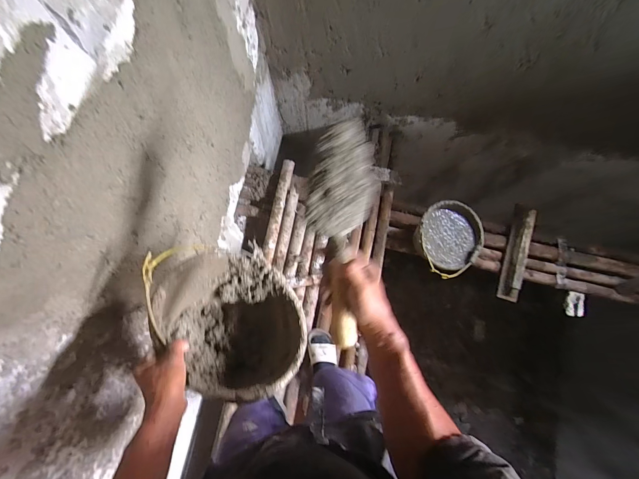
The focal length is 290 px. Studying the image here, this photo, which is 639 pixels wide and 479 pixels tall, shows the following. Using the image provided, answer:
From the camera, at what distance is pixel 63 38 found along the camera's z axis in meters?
0.391

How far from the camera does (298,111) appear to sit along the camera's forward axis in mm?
1467

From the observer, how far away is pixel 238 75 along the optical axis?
0.938 meters

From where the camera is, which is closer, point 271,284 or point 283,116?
point 271,284

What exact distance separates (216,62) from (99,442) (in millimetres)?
957

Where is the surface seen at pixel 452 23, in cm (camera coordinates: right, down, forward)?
(40.3, -65.6, 89.0)

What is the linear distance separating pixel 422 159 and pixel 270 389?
1501mm

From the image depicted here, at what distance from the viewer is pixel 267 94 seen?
1303 millimetres

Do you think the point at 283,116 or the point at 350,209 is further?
the point at 283,116

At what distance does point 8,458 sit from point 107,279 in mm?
292

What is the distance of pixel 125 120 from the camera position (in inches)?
20.09

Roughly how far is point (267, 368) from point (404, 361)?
321mm

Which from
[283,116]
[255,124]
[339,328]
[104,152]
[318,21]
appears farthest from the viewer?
[283,116]

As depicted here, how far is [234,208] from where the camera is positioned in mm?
1164

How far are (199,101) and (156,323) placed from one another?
553mm

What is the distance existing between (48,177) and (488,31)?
1.157 metres

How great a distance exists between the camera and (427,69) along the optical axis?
42.20 inches

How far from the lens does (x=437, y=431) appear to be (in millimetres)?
324

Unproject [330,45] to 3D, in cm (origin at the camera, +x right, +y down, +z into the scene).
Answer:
(4.1, -70.2, 106.3)

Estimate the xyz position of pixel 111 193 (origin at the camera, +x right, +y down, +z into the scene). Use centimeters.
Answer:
(-36.6, -8.0, 51.5)

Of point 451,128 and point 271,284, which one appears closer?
point 271,284

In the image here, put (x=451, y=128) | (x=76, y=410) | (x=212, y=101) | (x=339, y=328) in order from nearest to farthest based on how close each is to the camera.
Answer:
(x=339, y=328)
(x=76, y=410)
(x=212, y=101)
(x=451, y=128)

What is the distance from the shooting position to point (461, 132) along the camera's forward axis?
139.6 cm
